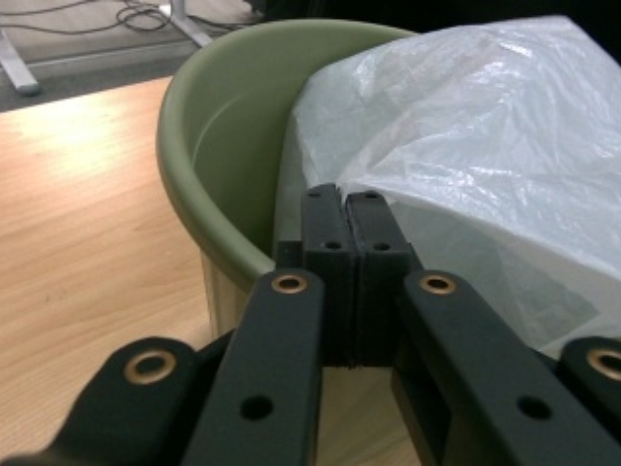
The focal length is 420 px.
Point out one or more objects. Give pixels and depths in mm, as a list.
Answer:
- basin (212,154): 210 mm
- bag (522,146): 141 mm

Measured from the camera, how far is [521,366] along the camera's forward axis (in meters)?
0.056

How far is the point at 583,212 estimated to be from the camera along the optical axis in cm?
12.2

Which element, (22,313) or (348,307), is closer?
(348,307)

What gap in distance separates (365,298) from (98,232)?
0.325 metres

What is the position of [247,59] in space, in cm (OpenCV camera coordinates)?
(-3.2, -8.7, 21.1)

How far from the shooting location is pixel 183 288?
0.331m

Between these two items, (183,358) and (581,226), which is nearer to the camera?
(183,358)

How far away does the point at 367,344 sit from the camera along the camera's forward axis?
8.8 cm

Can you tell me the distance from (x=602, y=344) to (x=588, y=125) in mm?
121

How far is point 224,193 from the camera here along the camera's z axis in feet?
0.759

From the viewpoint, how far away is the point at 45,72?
1.515 metres

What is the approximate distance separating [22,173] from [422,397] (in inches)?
16.54

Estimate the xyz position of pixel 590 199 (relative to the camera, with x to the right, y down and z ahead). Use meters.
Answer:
(0.085, -0.010, 0.126)

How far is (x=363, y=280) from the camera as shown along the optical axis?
85 mm

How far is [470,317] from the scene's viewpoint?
0.217 feet

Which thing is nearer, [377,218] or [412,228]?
[377,218]

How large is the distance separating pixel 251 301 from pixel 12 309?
300 millimetres
